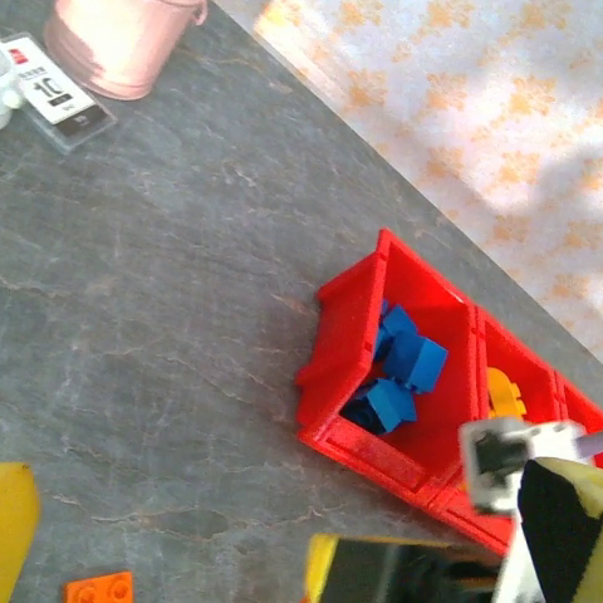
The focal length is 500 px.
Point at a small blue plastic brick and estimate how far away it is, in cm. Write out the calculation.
Position in the image: (416, 358)
Opposite edges: (390, 351), (439, 374)
Size in the image = √((439 - 390)² + (374 - 351)²) = 54 px
True size ≈ 4.3 cm
Depth = focal length · true size / size in the image = 500 · 4.3 / 54 = 39.8 cm
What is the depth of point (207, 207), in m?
0.41
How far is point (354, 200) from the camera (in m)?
0.55
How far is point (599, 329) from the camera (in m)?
0.77
